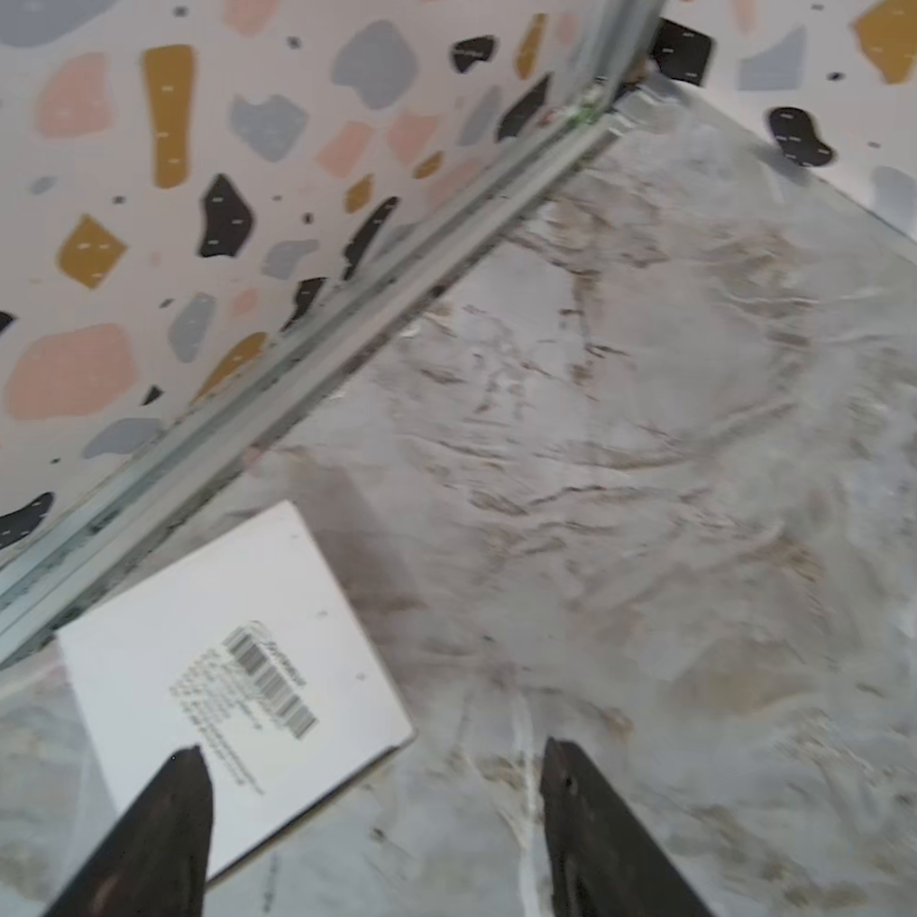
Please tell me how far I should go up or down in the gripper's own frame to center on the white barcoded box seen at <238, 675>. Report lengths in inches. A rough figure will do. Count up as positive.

-3

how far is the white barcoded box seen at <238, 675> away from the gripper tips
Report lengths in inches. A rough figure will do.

5

